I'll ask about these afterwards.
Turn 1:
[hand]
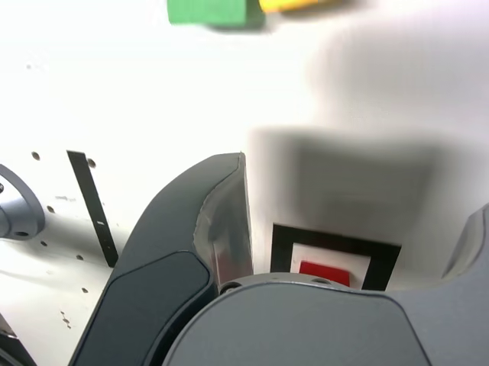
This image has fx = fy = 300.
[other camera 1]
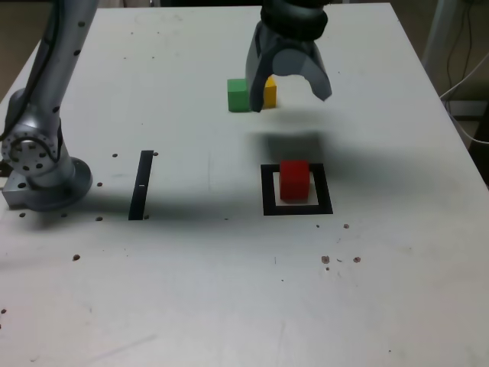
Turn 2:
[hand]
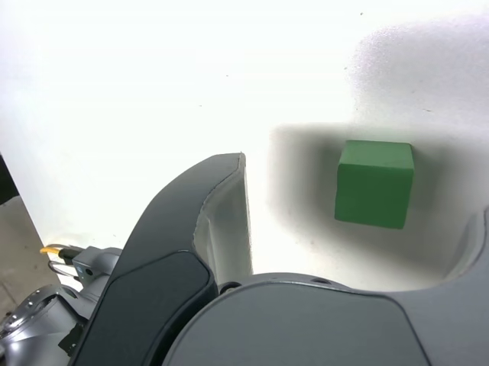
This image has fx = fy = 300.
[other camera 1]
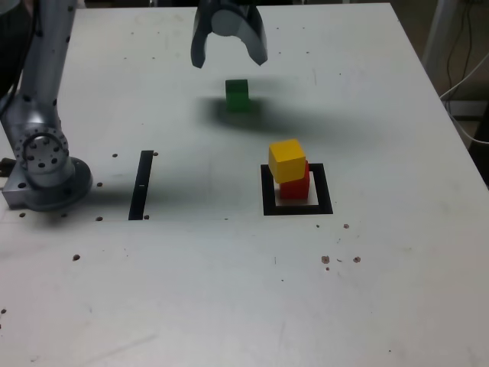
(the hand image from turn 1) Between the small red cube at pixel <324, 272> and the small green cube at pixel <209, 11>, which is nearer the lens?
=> The small green cube.
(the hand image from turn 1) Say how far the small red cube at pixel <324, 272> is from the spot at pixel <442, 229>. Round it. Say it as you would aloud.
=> Nine centimetres.
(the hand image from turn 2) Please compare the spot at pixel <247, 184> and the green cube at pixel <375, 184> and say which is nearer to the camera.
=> The green cube at pixel <375, 184>.
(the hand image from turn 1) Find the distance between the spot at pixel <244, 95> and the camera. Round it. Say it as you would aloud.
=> Nineteen centimetres.
